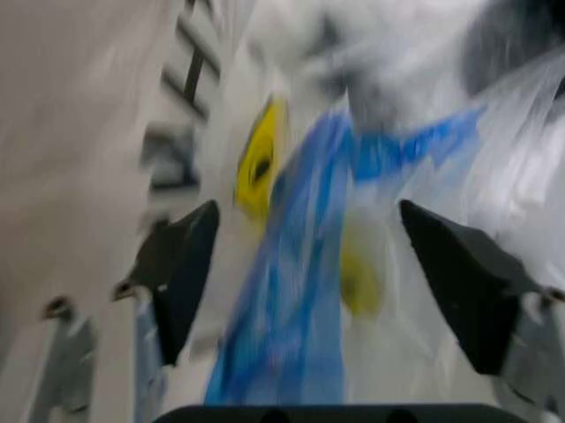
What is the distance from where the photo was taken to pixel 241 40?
250 mm

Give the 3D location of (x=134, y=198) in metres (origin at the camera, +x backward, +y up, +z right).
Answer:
(-0.299, 0.012, -0.153)

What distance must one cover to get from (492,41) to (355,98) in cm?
9.2

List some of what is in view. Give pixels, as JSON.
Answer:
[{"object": "bag", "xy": [300, 291]}]

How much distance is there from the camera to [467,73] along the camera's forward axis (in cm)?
19.8

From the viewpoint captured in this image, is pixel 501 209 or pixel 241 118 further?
pixel 241 118

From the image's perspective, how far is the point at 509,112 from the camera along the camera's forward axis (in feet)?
0.61

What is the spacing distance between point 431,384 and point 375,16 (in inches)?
7.78

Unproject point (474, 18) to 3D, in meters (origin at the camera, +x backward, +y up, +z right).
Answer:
(-0.196, 0.101, 0.134)

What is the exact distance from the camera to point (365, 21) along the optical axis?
0.22m

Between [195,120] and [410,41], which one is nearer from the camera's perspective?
[410,41]

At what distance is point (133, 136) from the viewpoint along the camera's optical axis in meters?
0.30

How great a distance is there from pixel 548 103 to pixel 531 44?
30 millimetres

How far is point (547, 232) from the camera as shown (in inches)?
6.14

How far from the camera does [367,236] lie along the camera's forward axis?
8.72 inches

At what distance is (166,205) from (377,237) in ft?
0.68

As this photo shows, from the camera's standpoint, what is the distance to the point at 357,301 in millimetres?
222

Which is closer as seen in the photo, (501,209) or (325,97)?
(501,209)
